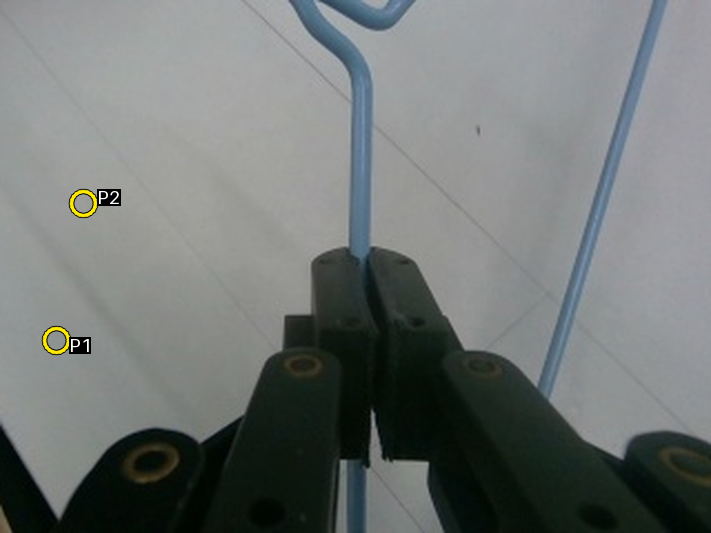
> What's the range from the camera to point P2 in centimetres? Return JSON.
{"value_cm": 20.8}
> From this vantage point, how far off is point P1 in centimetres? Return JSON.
{"value_cm": 19.6}
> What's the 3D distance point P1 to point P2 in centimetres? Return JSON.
{"value_cm": 6.2}
